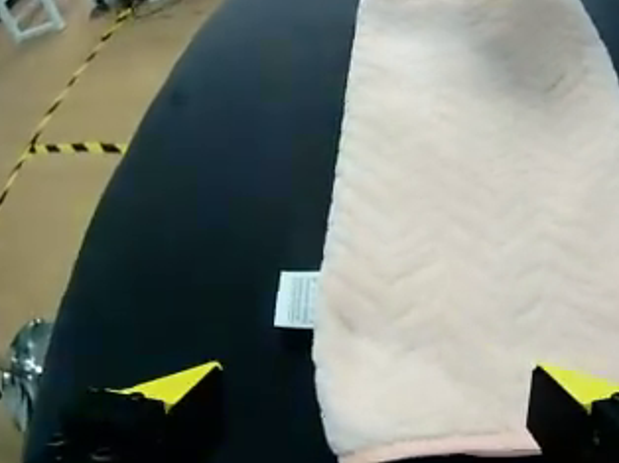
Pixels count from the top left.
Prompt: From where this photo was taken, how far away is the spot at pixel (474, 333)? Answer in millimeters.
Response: Roughly 158 mm from the viewpoint.

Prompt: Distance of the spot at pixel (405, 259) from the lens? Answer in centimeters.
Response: The depth is 18.5 cm.

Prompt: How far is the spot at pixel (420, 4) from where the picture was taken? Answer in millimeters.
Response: Looks like 281 mm.

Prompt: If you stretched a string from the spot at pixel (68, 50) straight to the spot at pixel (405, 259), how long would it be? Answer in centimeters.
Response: Looks like 237.8 cm.

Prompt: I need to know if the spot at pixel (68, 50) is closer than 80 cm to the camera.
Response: No.

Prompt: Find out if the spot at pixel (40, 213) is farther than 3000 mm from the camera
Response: No.

